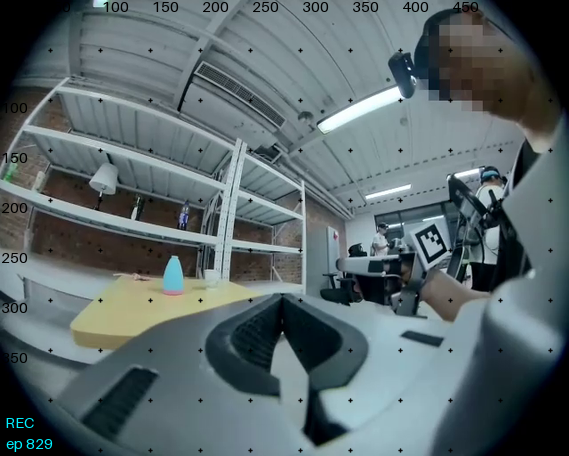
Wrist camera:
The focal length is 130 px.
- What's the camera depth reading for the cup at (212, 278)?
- Approximately 1.8 ft.
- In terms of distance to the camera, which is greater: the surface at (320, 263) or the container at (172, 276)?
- The surface at (320, 263).
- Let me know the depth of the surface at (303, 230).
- Approximately 5.3 ft.
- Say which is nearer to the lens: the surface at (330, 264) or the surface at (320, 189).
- The surface at (330, 264).
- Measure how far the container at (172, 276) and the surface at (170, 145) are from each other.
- Approximately 4.2 ft.
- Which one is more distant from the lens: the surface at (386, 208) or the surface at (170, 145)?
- The surface at (386, 208).
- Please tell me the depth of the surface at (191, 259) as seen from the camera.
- Approximately 4.0 ft.
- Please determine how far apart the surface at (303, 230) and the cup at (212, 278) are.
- Approximately 4.0 ft.
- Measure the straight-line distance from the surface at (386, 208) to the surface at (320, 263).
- Approximately 12.1 ft.
